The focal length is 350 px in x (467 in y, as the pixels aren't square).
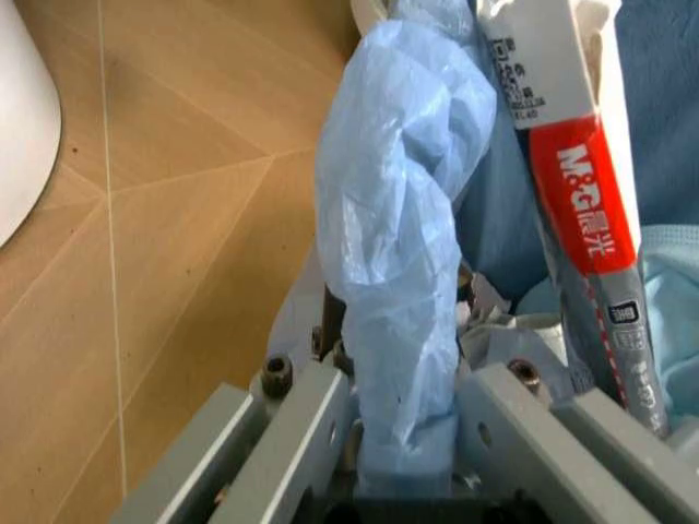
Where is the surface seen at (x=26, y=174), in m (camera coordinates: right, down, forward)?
(-0.335, -0.070, 0.369)

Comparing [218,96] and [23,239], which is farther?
[218,96]

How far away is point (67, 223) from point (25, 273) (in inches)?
2.11

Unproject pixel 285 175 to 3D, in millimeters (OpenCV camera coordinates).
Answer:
(-78, -85, 457)

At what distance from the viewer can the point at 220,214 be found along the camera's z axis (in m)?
0.423

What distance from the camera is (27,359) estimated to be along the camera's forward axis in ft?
1.113

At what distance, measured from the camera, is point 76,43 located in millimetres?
475

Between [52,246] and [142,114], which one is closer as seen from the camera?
[52,246]

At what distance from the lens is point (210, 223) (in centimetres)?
41.7

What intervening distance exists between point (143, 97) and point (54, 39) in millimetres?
139

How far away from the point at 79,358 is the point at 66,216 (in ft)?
0.423

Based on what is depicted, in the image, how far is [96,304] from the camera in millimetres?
366

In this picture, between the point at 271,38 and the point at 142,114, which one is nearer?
the point at 142,114

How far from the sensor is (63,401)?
0.332 m

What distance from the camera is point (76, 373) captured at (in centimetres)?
34.2

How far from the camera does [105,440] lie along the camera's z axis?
32.7cm

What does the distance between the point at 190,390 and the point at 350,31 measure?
0.460m

